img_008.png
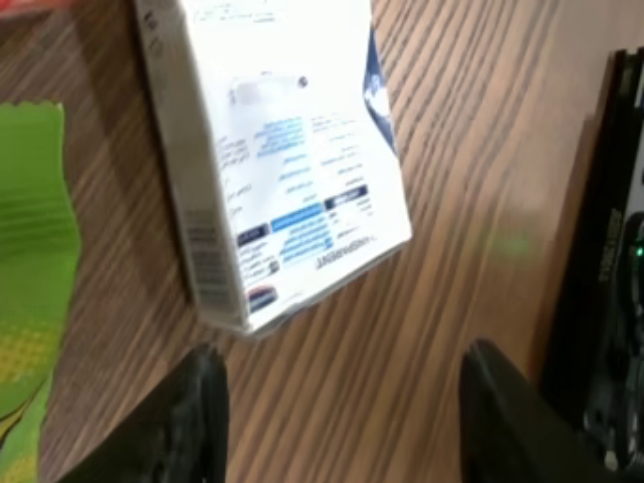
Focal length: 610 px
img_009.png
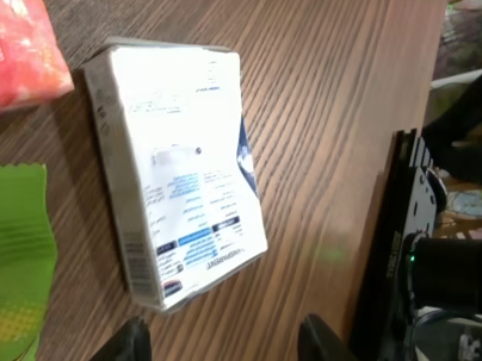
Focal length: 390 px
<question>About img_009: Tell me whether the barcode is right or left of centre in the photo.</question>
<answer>left</answer>
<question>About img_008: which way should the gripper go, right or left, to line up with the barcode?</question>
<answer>left</answer>
